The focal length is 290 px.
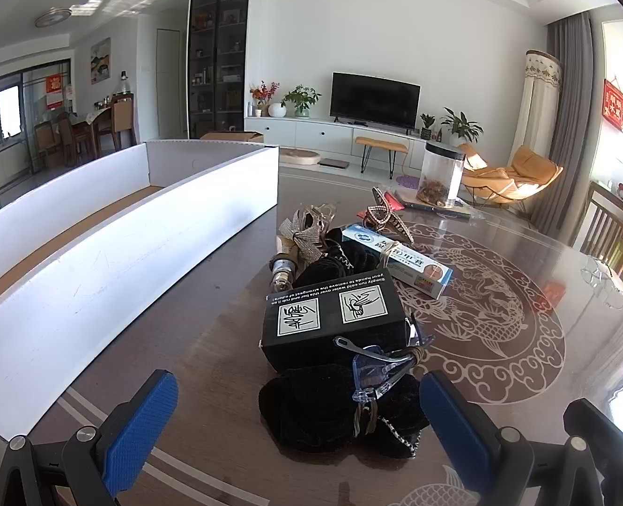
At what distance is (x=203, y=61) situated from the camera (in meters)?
2.711

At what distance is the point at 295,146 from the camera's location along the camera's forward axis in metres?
2.909

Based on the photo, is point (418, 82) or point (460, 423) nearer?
point (460, 423)

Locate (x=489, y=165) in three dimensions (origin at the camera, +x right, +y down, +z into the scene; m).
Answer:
(1.832, -0.962, 2.477)

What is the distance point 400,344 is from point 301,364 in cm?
7.0

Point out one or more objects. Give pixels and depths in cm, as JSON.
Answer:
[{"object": "black box", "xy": [332, 323], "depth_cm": 18.7}, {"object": "white tray", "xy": [117, 265], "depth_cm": 19.8}]

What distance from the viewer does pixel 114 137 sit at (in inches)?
126.69

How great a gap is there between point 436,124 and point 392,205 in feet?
8.658

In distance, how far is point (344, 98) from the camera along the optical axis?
8.668ft

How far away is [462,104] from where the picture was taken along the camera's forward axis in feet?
7.601

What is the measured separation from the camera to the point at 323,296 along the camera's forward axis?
21.1cm

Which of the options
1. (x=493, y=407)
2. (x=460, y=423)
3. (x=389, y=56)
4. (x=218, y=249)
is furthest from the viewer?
(x=389, y=56)

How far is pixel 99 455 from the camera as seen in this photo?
44 millimetres

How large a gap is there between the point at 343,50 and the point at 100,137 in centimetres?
352.9

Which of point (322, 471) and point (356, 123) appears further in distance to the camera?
point (356, 123)

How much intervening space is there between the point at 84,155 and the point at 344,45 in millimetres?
3883

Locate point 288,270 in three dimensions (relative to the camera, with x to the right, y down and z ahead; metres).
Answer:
(-0.022, 0.017, 0.276)

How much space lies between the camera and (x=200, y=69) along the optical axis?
2.780 metres
